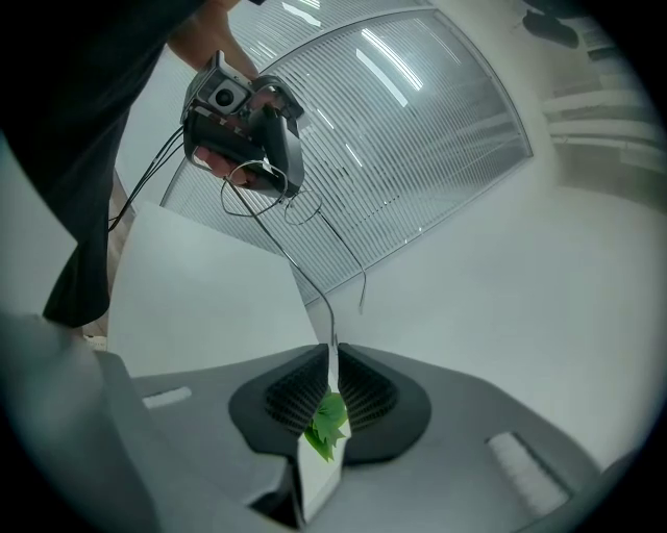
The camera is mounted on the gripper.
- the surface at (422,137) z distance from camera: 48.6 cm
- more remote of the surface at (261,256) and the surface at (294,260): the surface at (294,260)
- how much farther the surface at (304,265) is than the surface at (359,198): 11.8 cm
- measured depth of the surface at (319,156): 53.3 cm
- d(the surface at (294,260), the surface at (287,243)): 8.9 cm
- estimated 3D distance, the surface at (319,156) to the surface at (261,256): 43.8 cm
